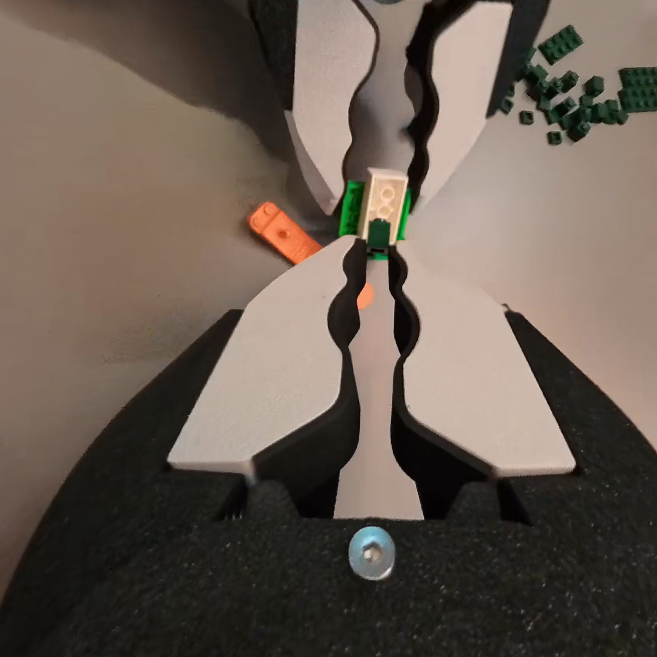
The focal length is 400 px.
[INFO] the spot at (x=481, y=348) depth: 8.3 cm.
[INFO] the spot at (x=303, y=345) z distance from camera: 8.7 cm.
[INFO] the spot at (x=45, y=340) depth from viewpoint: 19.4 cm.
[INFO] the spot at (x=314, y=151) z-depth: 15.1 cm.
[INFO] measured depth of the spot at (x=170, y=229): 20.0 cm.
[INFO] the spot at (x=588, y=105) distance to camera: 22.9 cm.
